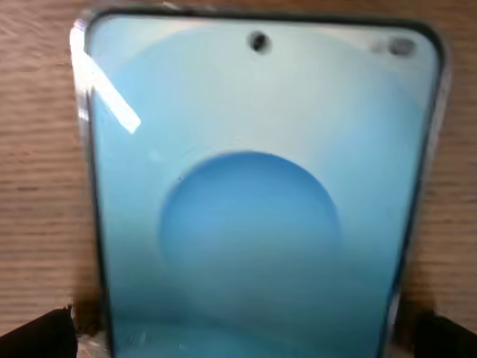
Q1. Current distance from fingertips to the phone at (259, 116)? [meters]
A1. 0.056

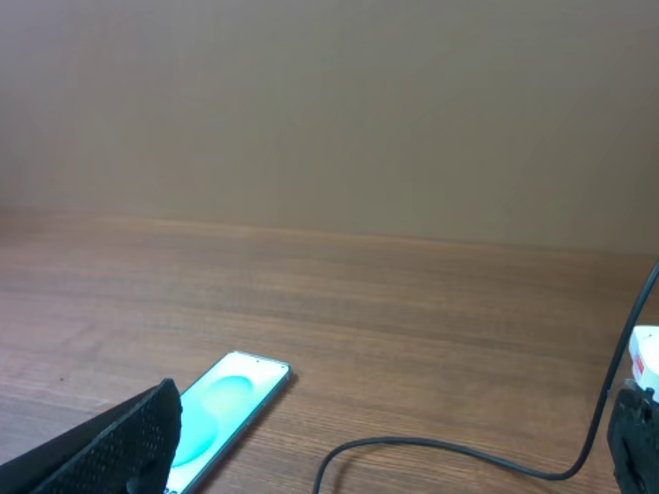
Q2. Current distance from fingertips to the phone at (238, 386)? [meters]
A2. 0.308

